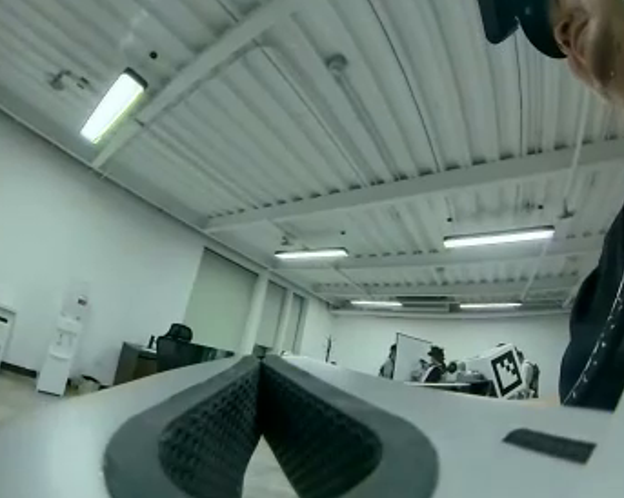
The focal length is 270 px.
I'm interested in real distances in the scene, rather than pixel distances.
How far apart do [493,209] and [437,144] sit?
134.2 centimetres

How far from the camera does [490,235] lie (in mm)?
2908

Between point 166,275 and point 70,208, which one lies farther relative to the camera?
point 166,275

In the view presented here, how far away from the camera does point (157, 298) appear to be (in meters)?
3.712

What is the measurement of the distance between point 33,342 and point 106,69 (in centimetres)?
318.4

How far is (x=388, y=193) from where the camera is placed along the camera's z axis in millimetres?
2753

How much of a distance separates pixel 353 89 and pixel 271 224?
2.641 metres

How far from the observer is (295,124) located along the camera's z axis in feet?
7.221

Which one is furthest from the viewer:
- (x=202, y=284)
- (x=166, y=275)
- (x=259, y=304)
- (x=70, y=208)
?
(x=259, y=304)

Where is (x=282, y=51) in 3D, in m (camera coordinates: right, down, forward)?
(-0.149, -1.312, 1.561)

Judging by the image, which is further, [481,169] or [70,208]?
[70,208]

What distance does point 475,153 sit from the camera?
2.231m

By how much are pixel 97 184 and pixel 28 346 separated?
2.298 meters

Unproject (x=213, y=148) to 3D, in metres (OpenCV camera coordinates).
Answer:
(-1.003, -1.056, 2.605)

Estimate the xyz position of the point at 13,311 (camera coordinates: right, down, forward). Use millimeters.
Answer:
(-2911, 728, 1755)

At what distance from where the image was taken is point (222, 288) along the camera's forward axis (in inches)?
196.90

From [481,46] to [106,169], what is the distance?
4.091 meters

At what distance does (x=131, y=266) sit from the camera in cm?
338.0

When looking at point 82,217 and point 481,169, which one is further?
point 82,217

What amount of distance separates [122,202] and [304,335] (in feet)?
13.986

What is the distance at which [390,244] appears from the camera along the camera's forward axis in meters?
4.229

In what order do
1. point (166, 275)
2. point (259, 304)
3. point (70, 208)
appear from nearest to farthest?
point (70, 208) → point (166, 275) → point (259, 304)

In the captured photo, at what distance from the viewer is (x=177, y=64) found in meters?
1.644
